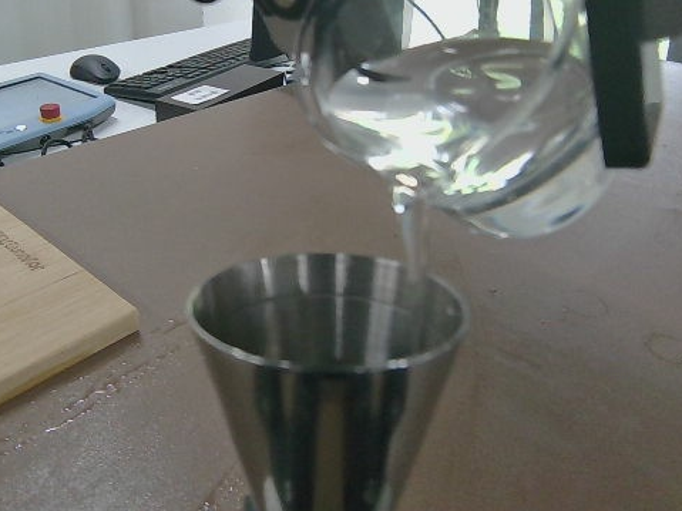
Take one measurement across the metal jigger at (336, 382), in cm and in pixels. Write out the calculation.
Real span ≈ 3.7 cm
Opposite edges: (214, 382), (446, 382)
Apparent span = 446 - 214 = 232 px
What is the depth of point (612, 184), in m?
0.643
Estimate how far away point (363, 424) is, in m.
0.097
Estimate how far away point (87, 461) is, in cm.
33.8
